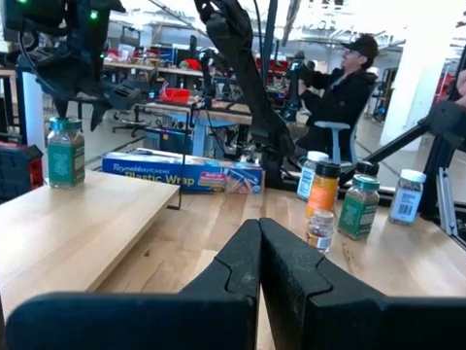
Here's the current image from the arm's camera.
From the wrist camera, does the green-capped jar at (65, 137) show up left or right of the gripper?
left
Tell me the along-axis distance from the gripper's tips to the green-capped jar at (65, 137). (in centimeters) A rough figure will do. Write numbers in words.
thirty-six centimetres
